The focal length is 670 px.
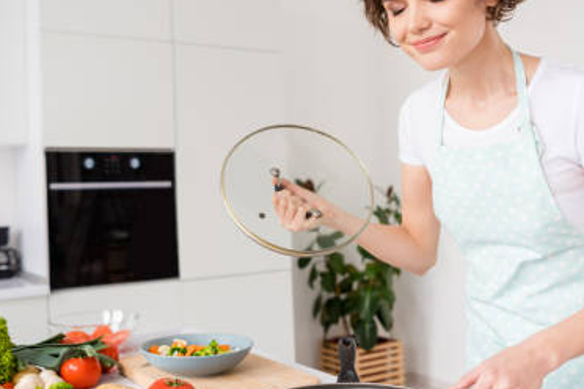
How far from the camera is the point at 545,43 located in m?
3.47

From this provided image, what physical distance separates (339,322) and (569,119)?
10.3 ft

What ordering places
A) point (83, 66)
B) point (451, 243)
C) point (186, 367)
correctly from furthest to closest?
point (451, 243) → point (83, 66) → point (186, 367)

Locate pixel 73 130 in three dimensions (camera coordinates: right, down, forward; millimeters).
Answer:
(-951, -276, 2898)

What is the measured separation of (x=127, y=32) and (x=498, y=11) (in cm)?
212

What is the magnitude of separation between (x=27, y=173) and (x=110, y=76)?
0.60 m

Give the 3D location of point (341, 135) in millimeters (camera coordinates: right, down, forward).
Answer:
(324, -387, 4433)

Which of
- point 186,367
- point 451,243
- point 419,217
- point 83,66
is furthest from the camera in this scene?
point 451,243

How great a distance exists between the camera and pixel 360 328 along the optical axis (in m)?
3.89

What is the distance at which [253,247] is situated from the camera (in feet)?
11.0

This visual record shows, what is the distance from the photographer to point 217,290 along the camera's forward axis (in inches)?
128

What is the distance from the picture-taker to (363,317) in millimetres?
3843

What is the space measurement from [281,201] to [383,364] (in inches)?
124

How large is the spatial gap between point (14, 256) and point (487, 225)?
2.41m

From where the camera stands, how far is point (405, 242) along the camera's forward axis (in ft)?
5.11

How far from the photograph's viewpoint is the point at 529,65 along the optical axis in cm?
137

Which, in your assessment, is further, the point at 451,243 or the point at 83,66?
the point at 451,243

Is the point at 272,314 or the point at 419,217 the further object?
the point at 272,314

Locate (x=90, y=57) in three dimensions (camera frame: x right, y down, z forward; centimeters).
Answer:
(-89, -61, 294)

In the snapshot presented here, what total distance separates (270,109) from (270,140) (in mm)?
2376

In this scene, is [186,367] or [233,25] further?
[233,25]

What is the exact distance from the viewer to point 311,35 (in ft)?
14.1

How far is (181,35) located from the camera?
3183 millimetres
